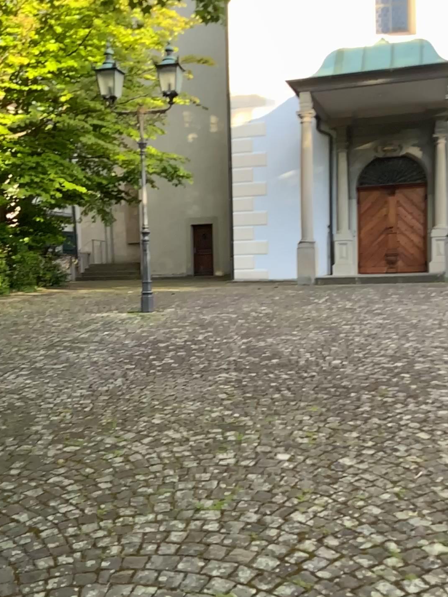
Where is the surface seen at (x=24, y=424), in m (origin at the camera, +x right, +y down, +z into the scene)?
(-1.30, 0.83, 4.40)

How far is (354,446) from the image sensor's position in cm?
359

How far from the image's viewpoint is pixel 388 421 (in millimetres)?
3991

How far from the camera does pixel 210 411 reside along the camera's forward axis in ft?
14.7

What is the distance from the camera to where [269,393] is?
4.91 meters

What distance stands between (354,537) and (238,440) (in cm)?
137

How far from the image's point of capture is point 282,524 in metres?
2.69

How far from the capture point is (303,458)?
3.46 m

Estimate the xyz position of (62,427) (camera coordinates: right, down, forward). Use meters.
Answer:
(-1.03, 0.83, 4.28)

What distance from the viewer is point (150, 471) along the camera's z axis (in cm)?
341

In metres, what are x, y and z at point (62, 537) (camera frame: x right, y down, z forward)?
(-0.66, 0.97, 2.72)

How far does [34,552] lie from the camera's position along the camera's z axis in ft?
8.53

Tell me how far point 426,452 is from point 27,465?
6.94 feet

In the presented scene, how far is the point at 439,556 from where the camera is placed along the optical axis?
7.78ft
